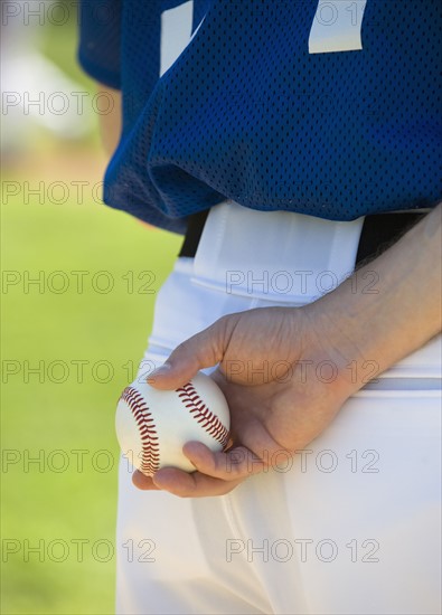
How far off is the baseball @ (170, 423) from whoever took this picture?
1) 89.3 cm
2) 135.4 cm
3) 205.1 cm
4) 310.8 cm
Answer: 1) 89.3 cm
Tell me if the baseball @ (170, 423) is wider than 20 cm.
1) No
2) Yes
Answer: 1) No
